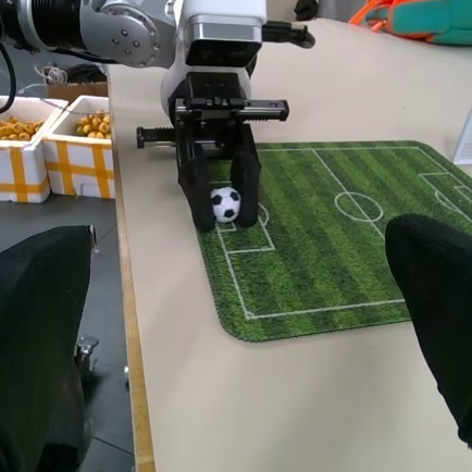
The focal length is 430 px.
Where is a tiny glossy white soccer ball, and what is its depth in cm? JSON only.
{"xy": [225, 197], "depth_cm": 26.0}
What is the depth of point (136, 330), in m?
0.199
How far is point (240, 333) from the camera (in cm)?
19.9
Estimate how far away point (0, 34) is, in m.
0.342
